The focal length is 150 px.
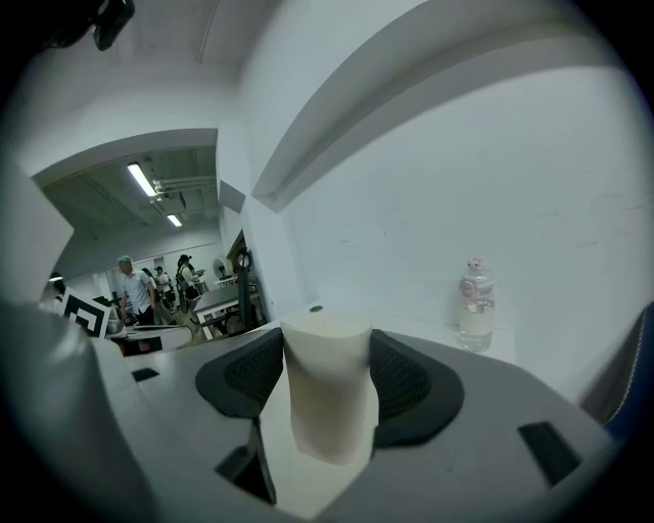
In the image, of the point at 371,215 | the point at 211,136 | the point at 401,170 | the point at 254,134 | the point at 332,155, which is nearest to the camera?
the point at 401,170

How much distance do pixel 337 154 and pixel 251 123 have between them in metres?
0.642

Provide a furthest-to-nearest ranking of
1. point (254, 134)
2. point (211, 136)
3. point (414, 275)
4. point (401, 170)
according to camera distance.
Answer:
point (211, 136), point (254, 134), point (414, 275), point (401, 170)

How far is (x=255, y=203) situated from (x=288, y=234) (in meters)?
0.301

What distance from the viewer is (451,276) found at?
1.038ft

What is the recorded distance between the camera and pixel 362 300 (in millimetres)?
576

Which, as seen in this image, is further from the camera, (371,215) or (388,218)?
(371,215)

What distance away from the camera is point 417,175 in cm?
31.9

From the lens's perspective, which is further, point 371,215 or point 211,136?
point 211,136

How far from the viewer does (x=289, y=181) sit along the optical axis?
2.478 feet

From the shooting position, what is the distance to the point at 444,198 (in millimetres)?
289

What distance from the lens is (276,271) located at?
0.964 metres

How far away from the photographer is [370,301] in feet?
1.790

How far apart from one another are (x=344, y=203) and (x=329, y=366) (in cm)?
51.1

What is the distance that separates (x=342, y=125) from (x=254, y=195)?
2.296ft

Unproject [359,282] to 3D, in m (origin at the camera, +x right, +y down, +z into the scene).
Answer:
(0.119, 0.096, 0.565)

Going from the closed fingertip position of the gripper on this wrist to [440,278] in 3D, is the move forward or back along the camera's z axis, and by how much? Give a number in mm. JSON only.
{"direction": "forward", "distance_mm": 231}

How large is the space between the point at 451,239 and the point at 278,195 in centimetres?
90.4

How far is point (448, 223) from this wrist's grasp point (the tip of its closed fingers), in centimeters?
36.6

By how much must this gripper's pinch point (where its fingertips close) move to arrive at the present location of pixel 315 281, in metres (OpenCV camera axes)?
(-0.057, 0.078, 0.702)

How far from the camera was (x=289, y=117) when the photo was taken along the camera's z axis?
0.396 m

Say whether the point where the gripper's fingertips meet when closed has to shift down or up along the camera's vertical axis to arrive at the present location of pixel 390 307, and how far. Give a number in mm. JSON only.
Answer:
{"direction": "down", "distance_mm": 119}

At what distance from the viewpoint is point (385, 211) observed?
1.356 feet

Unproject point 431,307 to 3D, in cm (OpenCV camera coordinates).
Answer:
(29.1, 14.3, 37.1)

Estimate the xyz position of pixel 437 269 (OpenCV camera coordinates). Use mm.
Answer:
(278, 31, 340)

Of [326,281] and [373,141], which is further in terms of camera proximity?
[326,281]

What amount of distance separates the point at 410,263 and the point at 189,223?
19.728 feet
